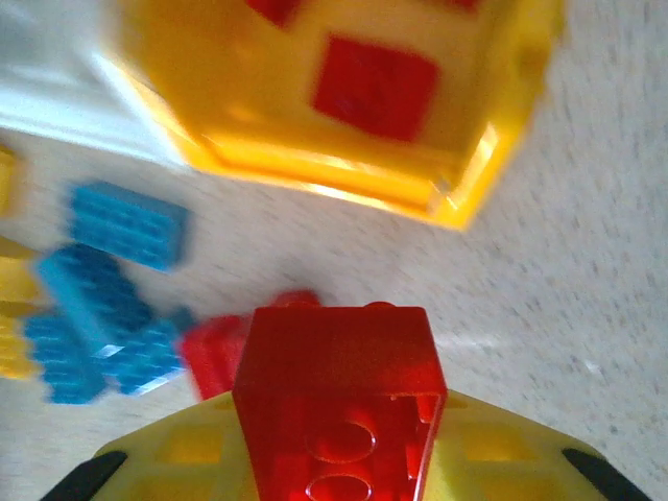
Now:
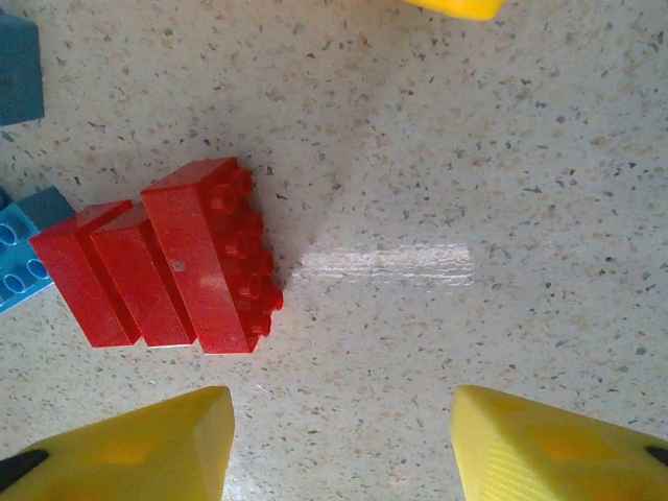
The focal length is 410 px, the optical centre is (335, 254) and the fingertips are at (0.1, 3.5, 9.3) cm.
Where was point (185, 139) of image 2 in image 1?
[277, 276]
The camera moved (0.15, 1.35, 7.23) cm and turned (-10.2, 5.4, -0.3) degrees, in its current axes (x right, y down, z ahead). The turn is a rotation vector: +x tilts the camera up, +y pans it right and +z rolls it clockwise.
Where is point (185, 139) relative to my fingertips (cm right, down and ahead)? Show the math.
In image 1: (277, 276)
Lens distortion: small
With the camera's turn undone = (277, 276) rotated by (10.2, -5.4, 0.3) degrees = (236, 202)
Shift in y = 202 - 139 = 63 px
Pixels from centre = 202 - 254 = -52 px
Depth = (focal length * move down - pixels from centre * move ahead) / shift = (410 * 1.35 - (-52) * 7.23) / 63 = (553.5 - (-375.96)) / 63 = 929.46 / 63 = 14.8 cm
Right of the camera = (x - centre x) * depth / focal length = (185 - 335) * 14.8 / 410 = -5.4 cm
Down from the camera = (y - centre y) * depth / focal length = (139 - 254) * 14.8 / 410 = -4.2 cm
From the fingertips = (right, down, depth) - fingertips = (-5.4, -4.2, 14.8) - (0.1, 3.5, 9.3) = (-5.5, -7.7, 5.5) cm
Between the fingers? no
